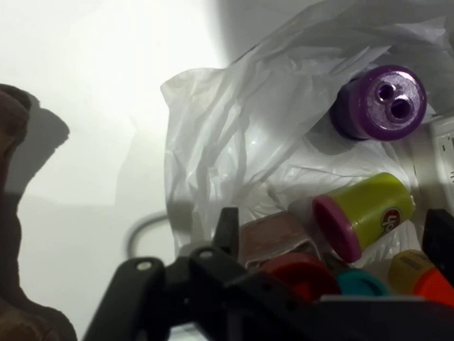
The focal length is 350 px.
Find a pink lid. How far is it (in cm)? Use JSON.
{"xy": [334, 223], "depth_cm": 22.7}
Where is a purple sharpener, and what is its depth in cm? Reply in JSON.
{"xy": [378, 109], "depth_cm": 20.4}
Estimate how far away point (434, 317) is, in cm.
8.9
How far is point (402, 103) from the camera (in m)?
0.206
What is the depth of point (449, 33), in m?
0.214
